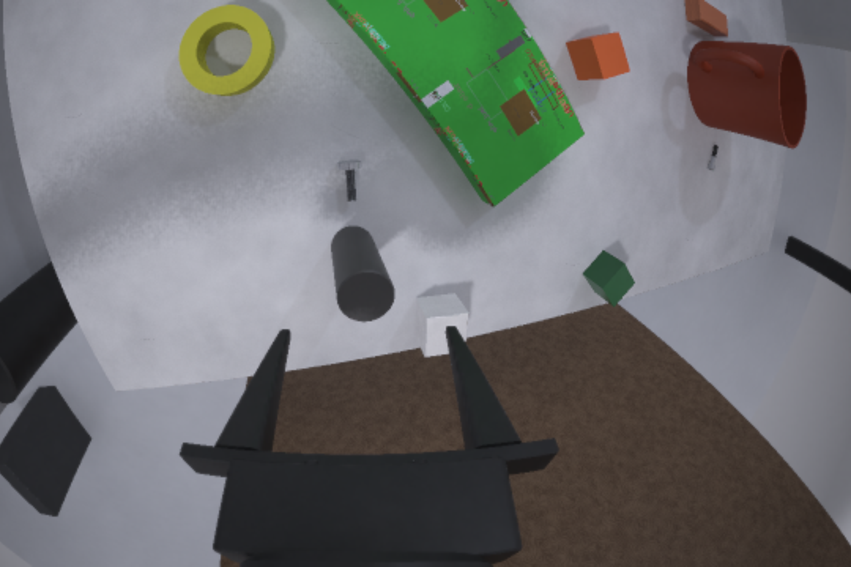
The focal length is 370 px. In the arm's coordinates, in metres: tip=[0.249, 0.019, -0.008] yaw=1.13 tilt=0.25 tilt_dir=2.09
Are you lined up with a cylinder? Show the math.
Cylinder: pixel (360, 276)
Spot straight below the gripper: (363, 312)
Offset right in the picture: about 0.000 m
Offset up in the picture: about 0.020 m
Picture right, in the arm's axes = (cos(yaw), sin(yaw)) = (cos(1.13), sin(1.13)) = (0.427, 0.904)
Picture up, in the arm's axes = (-sin(yaw), cos(yaw)) = (-0.904, 0.427)
Move = offset right * picture right + offset up * picture up = 0.000 * (0.427, 0.904) + 0.020 * (-0.904, 0.427) = (-0.018, 0.009) m
Goal = tip + move = (0.249, 0.019) + (-0.018, 0.009) = (0.231, 0.028) m
Distance to move = sqrt((-0.018)^2 + 0.009^2) = 0.02012 m
Lined up (within 0.02 m)? 0.02012 >= 0.02, so no
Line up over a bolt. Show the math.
Bolt: pixel (350, 177)
Spot straight below the gripper: (363, 312)
Offset right in the picture: about 0.002 m
Offset up in the picture: about 0.056 m
Picture right, in the arm's axes = (cos(yaw), sin(yaw)) = (cos(1.13), sin(1.13)) = (0.427, 0.904)
Picture up, in the arm's axes = (-sin(yaw), cos(yaw)) = (-0.904, 0.427)
Move = offset right * picture right + offset up * picture up = 0.002 * (0.427, 0.904) + 0.056 * (-0.904, 0.427) = (-0.050, 0.026) m
Goal = tip + move = (0.249, 0.019) + (-0.050, 0.026) = (0.199, 0.045) m
Distance to move = sqrt((-0.050)^2 + 0.026^2) = 0.056 m
Lined up before the move (within 0.02 m)? 0.056 >= 0.02, so no
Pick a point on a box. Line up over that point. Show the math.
Box: pixel (471, 84)
Spot straight below the gripper: (363, 312)
Offset right in the picture: about 0.074 m
Offset up in the picture: about 0.112 m
Picture right, in the arm's axes = (cos(yaw), sin(yaw)) = (cos(1.13), sin(1.13)) = (0.427, 0.904)
Picture up, in the arm's axes = (-sin(yaw), cos(yaw)) = (-0.904, 0.427)
Move = offset right * picture right + offset up * picture up = 0.074 * (0.427, 0.904) + 0.112 * (-0.904, 0.427) = (-0.070, 0.115) m
Goal = tip + move = (0.249, 0.019) + (-0.070, 0.115) = (0.179, 0.134) m
Distance to move = sqrt((-0.070)^2 + 0.115^2) = 0.135 m
Lined up before the move (within 0.02 m)? 0.135 >= 0.02, so no
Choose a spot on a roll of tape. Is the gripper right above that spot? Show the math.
Roll of tape: pixel (208, 33)
Spot straight below the gripper: (363, 312)
Offset right in the picture: about -0.074 m
Offset up in the picture: about 0.151 m
Picture right, in the arm's axes = (cos(yaw), sin(yaw)) = (cos(1.13), sin(1.13)) = (0.427, 0.904)
Picture up, in the arm's axes = (-sin(yaw), cos(yaw)) = (-0.904, 0.427)
Move = offset right * picture right + offset up * picture up = -0.074 * (0.427, 0.904) + 0.151 * (-0.904, 0.427) = (-0.168, -0.002) m
Goal = tip + move = (0.249, 0.019) + (-0.168, -0.002) = (0.081, 0.017) m
Distance to move = sqrt((-0.168)^2 + (-0.002)^2) = 0.168 m
Lined up (within 0.02 m)? 0.168 >= 0.02, so no
